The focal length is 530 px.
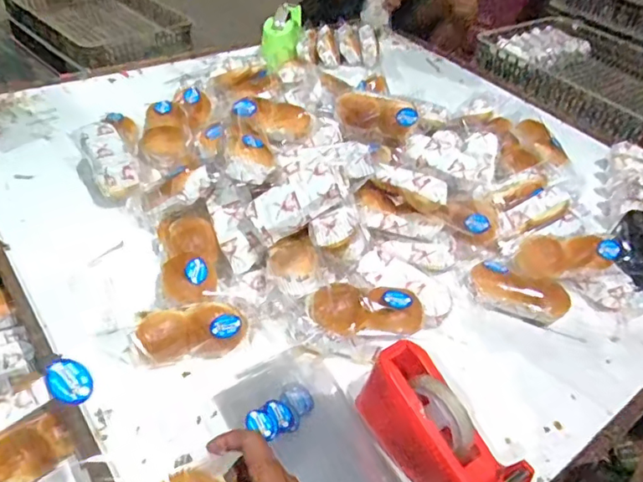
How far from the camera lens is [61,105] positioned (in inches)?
44.71

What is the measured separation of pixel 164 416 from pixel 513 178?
688 millimetres

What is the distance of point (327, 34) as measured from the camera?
4.584 ft

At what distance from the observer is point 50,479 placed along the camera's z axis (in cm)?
64.8

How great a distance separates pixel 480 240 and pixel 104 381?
1.903ft

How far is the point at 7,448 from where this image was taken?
0.64m

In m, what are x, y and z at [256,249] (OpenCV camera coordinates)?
(-0.091, 0.012, 0.744)

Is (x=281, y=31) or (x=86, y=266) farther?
(x=281, y=31)

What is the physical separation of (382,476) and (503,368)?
0.796ft

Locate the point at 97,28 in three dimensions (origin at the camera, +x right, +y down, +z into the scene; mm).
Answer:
(-911, -863, 2156)

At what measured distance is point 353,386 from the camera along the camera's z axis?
26.63 inches

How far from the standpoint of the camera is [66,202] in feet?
2.95

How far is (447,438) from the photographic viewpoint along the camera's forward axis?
555 millimetres

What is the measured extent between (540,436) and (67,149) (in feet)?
3.09

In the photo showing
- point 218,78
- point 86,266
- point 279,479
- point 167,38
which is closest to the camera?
point 279,479

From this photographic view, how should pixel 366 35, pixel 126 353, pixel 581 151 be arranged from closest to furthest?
pixel 126 353 < pixel 581 151 < pixel 366 35

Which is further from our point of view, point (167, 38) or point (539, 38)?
point (167, 38)

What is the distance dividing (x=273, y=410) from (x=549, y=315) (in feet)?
1.46

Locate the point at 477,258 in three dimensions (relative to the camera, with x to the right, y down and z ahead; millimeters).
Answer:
(253, 28, 860)

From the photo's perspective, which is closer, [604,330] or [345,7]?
[604,330]

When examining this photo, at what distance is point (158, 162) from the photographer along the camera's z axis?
920mm

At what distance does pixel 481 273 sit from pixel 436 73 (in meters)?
0.91

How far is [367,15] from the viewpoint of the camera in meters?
1.53
